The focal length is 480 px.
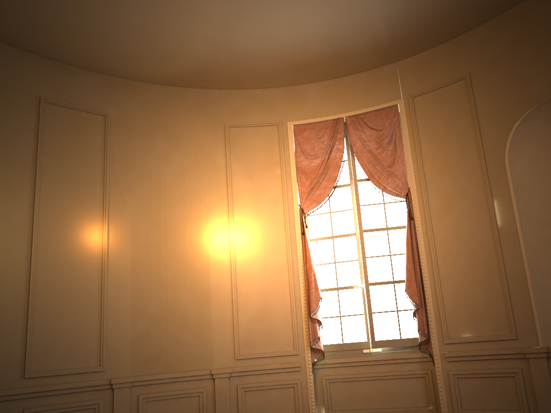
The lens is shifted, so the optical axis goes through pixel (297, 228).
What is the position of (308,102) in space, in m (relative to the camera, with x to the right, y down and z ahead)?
(0.14, -1.58, 5.97)

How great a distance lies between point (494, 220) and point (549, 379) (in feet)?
5.04

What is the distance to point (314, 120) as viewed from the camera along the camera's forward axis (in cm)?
589

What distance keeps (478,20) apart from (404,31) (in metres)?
0.77

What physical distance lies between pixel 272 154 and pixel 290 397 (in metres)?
2.83

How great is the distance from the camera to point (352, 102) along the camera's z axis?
19.1 feet

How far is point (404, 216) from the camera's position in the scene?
554cm

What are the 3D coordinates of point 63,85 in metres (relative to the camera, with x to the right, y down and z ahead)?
(-2.54, -1.55, 5.17)

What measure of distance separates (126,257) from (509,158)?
4102 mm

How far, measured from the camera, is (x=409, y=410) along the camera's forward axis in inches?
201

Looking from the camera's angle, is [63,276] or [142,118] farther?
[142,118]

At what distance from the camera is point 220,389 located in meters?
5.08

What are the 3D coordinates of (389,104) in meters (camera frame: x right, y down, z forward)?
(1.08, -1.46, 5.63)

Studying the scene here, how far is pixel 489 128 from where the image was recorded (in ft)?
16.2

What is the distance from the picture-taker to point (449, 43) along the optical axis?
536 centimetres

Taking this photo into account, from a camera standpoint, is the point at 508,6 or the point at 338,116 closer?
the point at 508,6

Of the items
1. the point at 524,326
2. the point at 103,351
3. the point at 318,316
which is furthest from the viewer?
the point at 318,316

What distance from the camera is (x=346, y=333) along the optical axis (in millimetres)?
5471

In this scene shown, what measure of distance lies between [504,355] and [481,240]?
1127mm

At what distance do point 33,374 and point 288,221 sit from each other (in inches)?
117

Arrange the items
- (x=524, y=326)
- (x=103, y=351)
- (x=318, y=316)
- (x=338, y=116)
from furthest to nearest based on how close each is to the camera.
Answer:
(x=338, y=116) → (x=318, y=316) → (x=103, y=351) → (x=524, y=326)

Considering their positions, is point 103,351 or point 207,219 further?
point 207,219

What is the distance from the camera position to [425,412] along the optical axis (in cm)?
504
